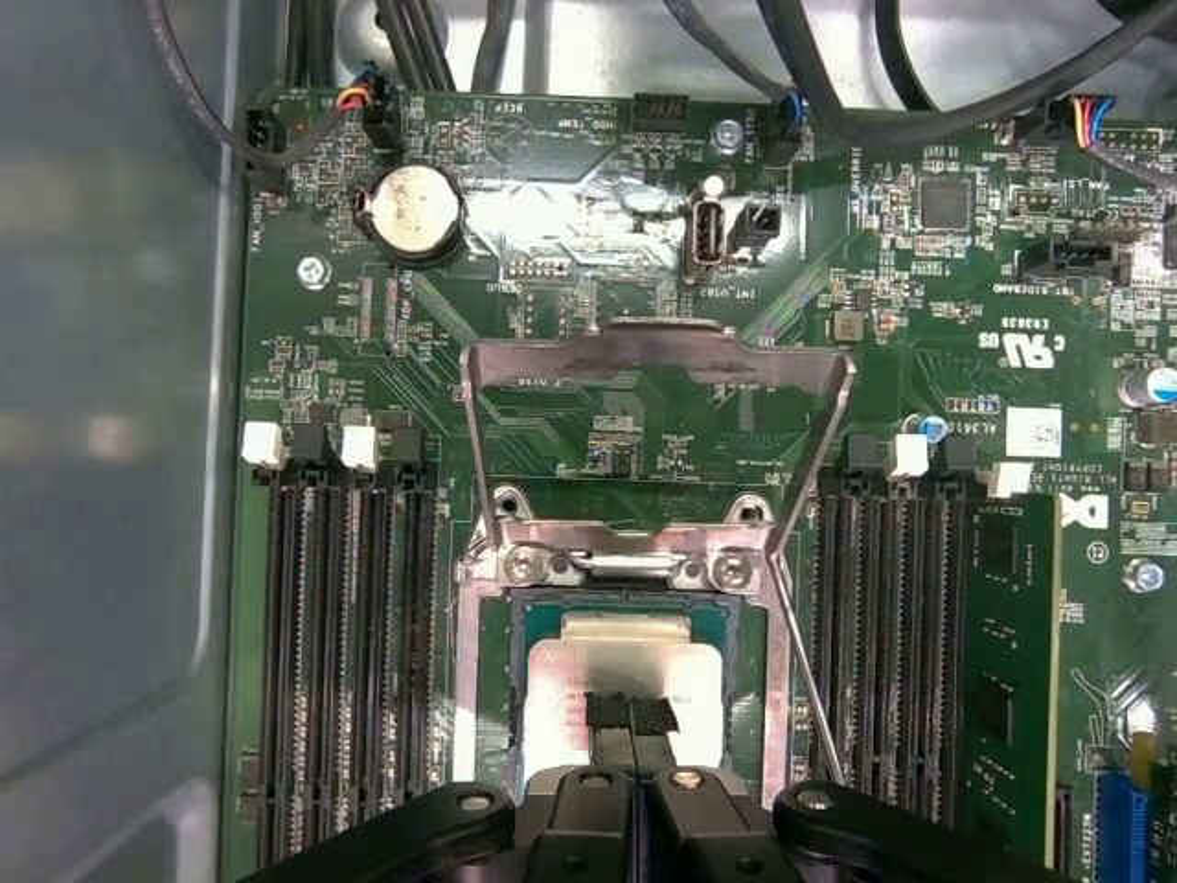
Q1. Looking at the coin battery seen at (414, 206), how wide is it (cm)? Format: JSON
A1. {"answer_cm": 2.4}

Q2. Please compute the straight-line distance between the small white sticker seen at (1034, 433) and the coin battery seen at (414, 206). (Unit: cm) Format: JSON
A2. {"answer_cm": 15.4}

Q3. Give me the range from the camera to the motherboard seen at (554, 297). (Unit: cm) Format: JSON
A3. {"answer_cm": 17.1}

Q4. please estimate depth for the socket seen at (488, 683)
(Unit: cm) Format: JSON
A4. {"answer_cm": 16.7}

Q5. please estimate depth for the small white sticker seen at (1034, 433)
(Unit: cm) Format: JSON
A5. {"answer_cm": 17.1}

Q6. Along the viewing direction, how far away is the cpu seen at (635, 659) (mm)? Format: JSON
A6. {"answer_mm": 161}

